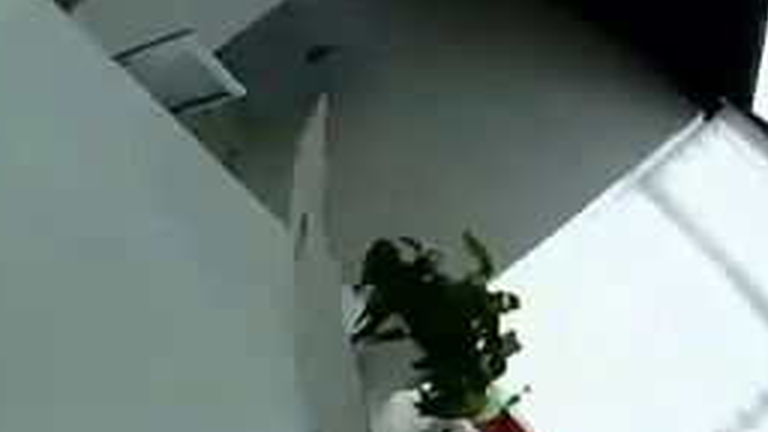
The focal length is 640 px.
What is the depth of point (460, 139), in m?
3.077
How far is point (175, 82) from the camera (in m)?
1.387
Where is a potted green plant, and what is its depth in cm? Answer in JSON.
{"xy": [418, 304], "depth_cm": 114.6}
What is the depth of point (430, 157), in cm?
308.7
